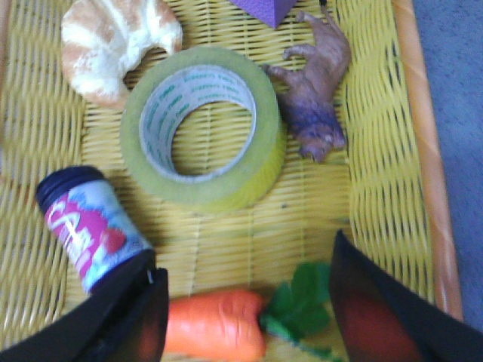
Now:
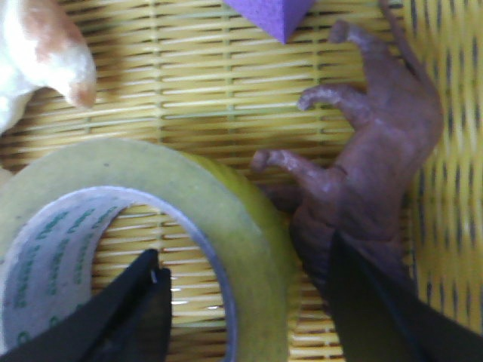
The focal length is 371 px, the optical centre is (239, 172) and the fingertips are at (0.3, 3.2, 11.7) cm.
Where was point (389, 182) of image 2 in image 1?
[326, 75]
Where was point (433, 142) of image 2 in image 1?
[346, 60]
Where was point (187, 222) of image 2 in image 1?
[234, 74]
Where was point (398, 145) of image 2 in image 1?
[328, 60]
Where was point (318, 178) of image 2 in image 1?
[292, 75]
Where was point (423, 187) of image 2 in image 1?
[347, 93]
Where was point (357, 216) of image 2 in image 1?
[311, 90]
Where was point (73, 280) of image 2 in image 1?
[164, 142]
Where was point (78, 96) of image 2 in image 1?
[174, 46]
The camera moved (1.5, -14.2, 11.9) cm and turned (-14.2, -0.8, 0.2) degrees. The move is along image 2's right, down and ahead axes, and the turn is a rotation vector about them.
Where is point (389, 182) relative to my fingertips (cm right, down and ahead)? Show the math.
Same point in image 1: (326, 75)
Lens distortion: small
With the camera's turn undone = (326, 75) rotated by (14.2, 0.8, -0.2) degrees = (340, -33)
Disparity in y = -33 - 182 = -215 px
Pixels from centre = -33 - 172 = -205 px
Depth = (focal length * move down - pixels from centre * move ahead) / disparity = (371 * (-14.2) - (-205) * 11.9) / (-215) = (-5268.2 - (-2439.5)) / (-215) = -2828.7 / (-215) = 13.2 cm
Right of the camera = (x - centre x) * depth / focal length = (389 - 239) * 13.2 / 371 = 5.3 cm
Down from the camera = (y - centre y) * depth / focal length = (182 - 172) * 13.2 / 371 = 0.4 cm
Offset = (right, down, depth) - fingertips = (5.3, 0.4, 13.2) - (0.3, 3.2, 11.7) = (5.0, -2.8, 1.5) cm
Is that point where the fingertips would close? no
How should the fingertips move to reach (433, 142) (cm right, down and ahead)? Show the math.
Same point in image 1: (346, 60)
Lens distortion: small
With the camera's turn undone = (346, 60) rotated by (14.2, 0.8, -0.2) degrees = (364, -52)
Disparity in y = -52 - 142 = -194 px
Pixels from centre = -52 - 172 = -224 px
Depth = (focal length * move down - pixels from centre * move ahead) / disparity = (371 * (-14.2) - (-224) * 11.9) / (-194) = (-5268.2 - (-2665.6)) / (-194) = -2602.6 / (-194) = 13.4 cm
Right of the camera = (x - centre x) * depth / focal length = (433 - 239) * 13.4 / 371 = 7.0 cm
Down from the camera = (y - centre y) * depth / focal length = (142 - 172) * 13.4 / 371 = -1.1 cm
Offset = (right, down, depth) - fingertips = (7.0, -1.1, 13.4) - (0.3, 3.2, 11.7) = (6.7, -4.3, 1.7) cm
Is that point where the fingertips would close? no
